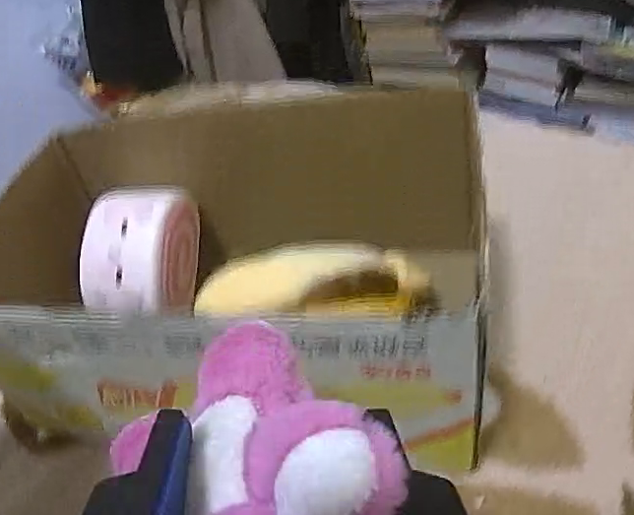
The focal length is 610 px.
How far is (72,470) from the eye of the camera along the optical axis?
0.966 feet

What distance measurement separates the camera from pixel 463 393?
0.211m

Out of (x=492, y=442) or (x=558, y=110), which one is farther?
(x=558, y=110)

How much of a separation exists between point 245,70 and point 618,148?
95.3 centimetres

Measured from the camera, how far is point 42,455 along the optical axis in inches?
11.97

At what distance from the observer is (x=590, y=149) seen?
440mm

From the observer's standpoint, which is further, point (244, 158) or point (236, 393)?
point (244, 158)

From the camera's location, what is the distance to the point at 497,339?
311mm

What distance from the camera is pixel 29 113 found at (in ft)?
4.160

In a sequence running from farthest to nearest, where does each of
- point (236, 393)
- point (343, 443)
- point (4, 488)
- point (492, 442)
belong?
point (4, 488), point (492, 442), point (236, 393), point (343, 443)

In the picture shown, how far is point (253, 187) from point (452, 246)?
12.0 centimetres

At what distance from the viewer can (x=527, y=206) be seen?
396 mm

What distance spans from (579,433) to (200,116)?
0.250m

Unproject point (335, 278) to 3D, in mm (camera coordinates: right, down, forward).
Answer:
(8, 9, 259)

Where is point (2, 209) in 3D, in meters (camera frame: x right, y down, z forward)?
(-0.169, -0.027, 0.297)

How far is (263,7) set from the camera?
1.189 metres

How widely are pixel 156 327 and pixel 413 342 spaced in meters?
0.089

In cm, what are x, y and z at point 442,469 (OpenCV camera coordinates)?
(5.7, 9.4, 25.6)

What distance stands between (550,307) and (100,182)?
0.913 ft

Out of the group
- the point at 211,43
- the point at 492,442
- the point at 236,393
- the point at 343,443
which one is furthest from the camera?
the point at 211,43

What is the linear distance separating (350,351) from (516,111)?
1035 millimetres

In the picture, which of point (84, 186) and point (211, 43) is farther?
point (211, 43)

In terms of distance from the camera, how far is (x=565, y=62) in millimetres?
1019
